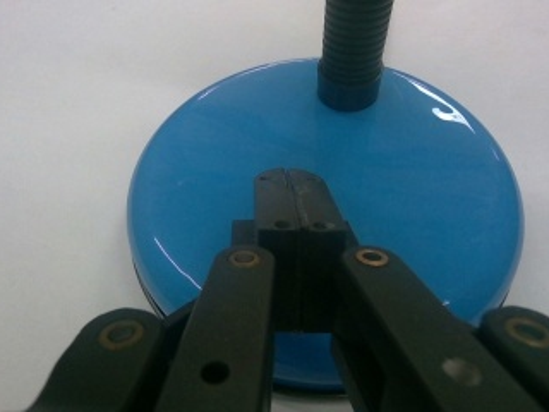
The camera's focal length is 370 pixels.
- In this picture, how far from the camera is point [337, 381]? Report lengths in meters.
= 0.096
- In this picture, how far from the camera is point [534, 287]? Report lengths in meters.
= 0.129
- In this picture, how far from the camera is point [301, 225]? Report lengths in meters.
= 0.081
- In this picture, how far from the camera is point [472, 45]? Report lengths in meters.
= 0.215
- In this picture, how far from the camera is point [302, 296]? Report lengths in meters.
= 0.081
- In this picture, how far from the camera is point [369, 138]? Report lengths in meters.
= 0.138
